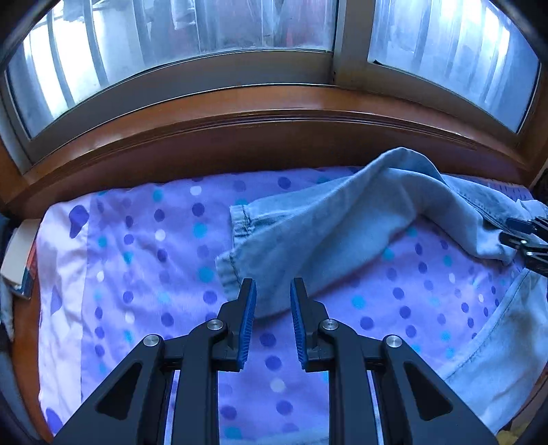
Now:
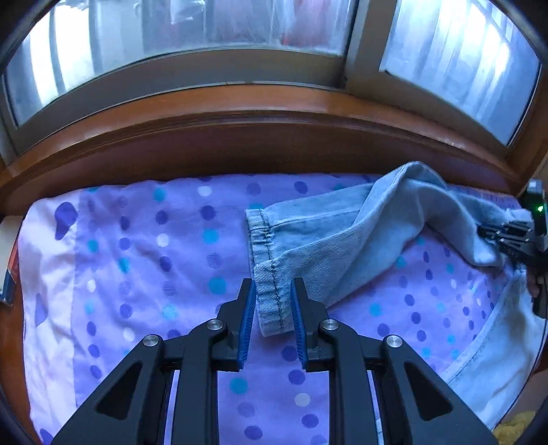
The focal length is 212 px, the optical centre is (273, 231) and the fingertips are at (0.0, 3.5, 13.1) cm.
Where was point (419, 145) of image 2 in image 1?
[416, 135]
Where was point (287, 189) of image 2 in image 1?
[271, 185]
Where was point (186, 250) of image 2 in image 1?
[180, 243]
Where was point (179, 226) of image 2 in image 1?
[174, 222]
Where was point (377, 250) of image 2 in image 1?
[358, 241]
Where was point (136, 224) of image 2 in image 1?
[138, 222]
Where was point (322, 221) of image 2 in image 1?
[300, 215]
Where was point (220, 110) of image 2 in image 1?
[212, 114]
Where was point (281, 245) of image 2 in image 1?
[258, 237]
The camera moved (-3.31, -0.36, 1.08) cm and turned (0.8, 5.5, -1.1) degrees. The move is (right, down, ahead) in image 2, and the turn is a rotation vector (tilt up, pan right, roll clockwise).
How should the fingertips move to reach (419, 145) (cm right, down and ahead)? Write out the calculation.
Same point in image 1: (416, 135)
Lens distortion: too large to triangulate
Depth by eye ≈ 20.6 cm
Right of the camera ≈ 18.6 cm
Down from the camera ≈ -10.9 cm
From the fingertips = (right, down, depth) − fingertips = (18.6, -10.9, 20.6) − (0.0, 3.5, 13.1) = (18.6, -14.4, 7.5) cm
If I closed now, would that point be between the fingertips? no
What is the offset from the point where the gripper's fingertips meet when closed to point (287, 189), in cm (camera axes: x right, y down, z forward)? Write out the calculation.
Same point in image 1: (271, 185)
Lens distortion: small
Corrected for the turn = (271, 185) rotated by (-0.8, -5.5, 1.1) degrees = (251, 188)
Parallax in x = 251 − 287 = -36 px
Pixels from centre = 251 − 273 = -22 px
Depth = (focal length × move right − pixels from centre × move ahead) ÷ parallax = (212 × (-3.31) − (-22) × 1.08) ÷ (-36) = (-701.72 − (-23.76)) ÷ (-36) = -677.96 ÷ (-36) = 18.8 cm
Right of the camera = (x − centre x) × depth ÷ focal length = (287 − 273) × 18.8 ÷ 212 = 1.2 cm
Down from the camera = (y − centre y) × depth ÷ focal length = (189 − 231) × 18.8 ÷ 212 = -3.7 cm
From the fingertips = (right, down, depth) − fingertips = (1.2, -3.7, 18.8) − (0.0, 3.5, 13.1) = (1.2, -7.2, 5.7) cm
If I closed now, would that point be between the fingertips? no
